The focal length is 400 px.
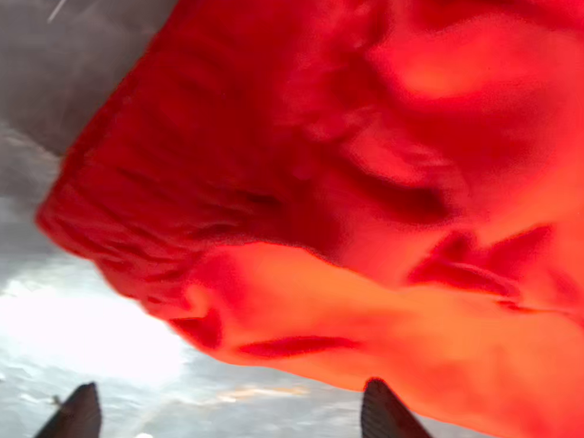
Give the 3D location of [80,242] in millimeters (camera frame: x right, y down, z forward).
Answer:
(-63, 6, 112)

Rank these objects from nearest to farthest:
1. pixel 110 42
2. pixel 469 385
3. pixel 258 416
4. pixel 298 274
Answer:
pixel 110 42, pixel 298 274, pixel 258 416, pixel 469 385

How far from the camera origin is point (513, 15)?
0.514 ft

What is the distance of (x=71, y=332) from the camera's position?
126 millimetres

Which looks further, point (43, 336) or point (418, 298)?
point (418, 298)

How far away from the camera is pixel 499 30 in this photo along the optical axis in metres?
0.15

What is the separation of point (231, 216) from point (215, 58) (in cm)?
4.6

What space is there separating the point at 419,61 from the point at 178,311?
0.11 m

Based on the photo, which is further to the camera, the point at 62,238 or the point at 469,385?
the point at 469,385

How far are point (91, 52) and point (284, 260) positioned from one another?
96mm

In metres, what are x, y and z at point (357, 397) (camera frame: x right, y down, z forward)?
(0.033, 0.090, 0.237)

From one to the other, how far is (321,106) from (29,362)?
0.12 metres

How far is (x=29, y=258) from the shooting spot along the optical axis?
0.11m

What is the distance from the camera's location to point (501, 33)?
152 mm

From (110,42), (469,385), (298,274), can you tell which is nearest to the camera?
(110,42)

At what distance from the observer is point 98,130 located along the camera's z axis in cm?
10.8

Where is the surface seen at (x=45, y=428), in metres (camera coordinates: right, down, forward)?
(-0.049, 0.038, 0.076)

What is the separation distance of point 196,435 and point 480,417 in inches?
7.71

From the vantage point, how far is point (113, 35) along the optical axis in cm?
10.3

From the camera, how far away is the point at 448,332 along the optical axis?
9.34 inches

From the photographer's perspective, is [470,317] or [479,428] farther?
[479,428]

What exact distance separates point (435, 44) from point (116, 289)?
0.427 feet

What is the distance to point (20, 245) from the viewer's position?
10.8cm
